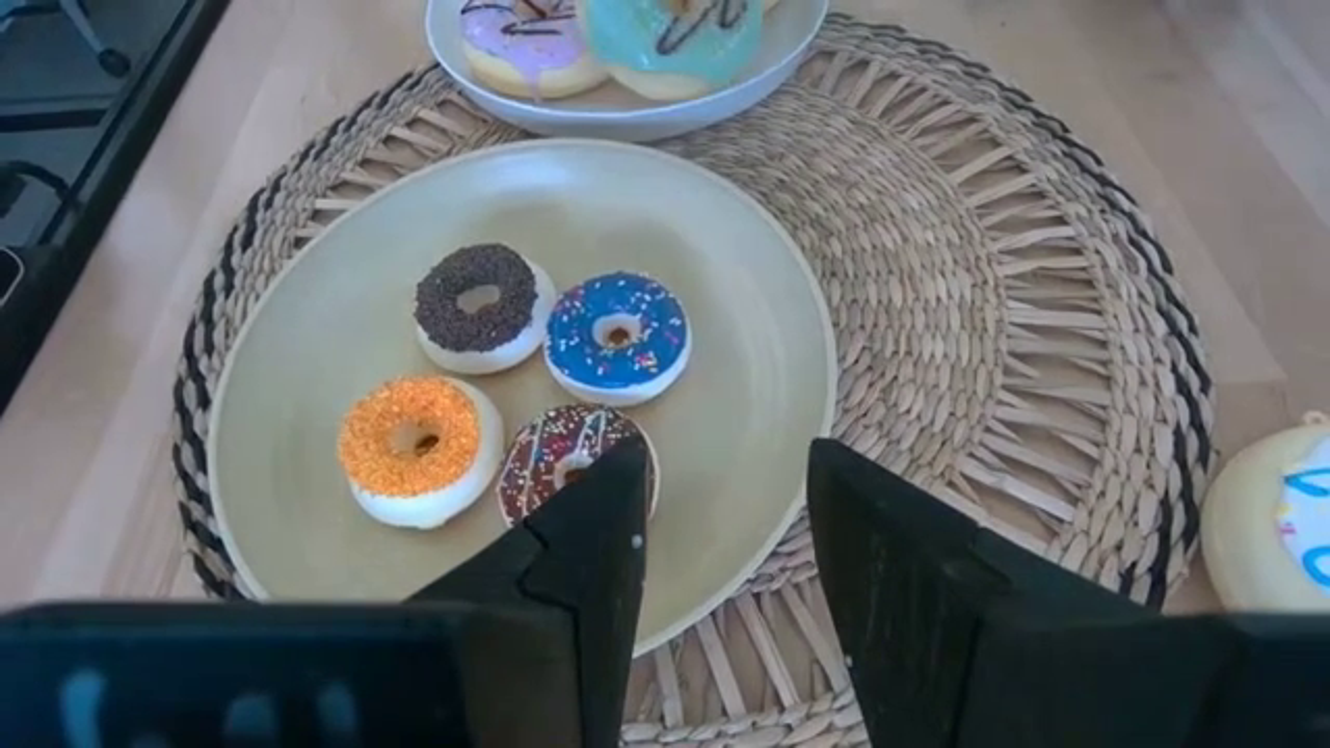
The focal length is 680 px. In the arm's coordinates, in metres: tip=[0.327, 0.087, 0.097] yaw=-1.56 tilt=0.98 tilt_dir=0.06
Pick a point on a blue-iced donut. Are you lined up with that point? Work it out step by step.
Blue-iced donut: at (620, 339)
Spot straight below the gripper: (732, 645)
Error right in the image ≈ -0.032 m
Error up in the image ≈ 0.090 m
Image right, in the arm's axes = (cos(yaw), sin(yaw)) = (cos(-1.56), sin(-1.56)) = (0.011, -1.000)
Image up, in the arm's axes = (-sin(yaw), cos(yaw)) = (1.000, 0.011)
Move = error right · image right + error up · image up = -0.032 · (0.011, -1.000) + 0.090 · (1.000, 0.011) = (0.090, 0.033) m
New position = tip + move = (0.327, 0.087) + (0.090, 0.033) = (0.417, 0.120) m
Distance to move = √(0.090² + 0.033²) = 0.096 m
Lined up (within 0.02 m)? 0.096 ≥ 0.02, so no
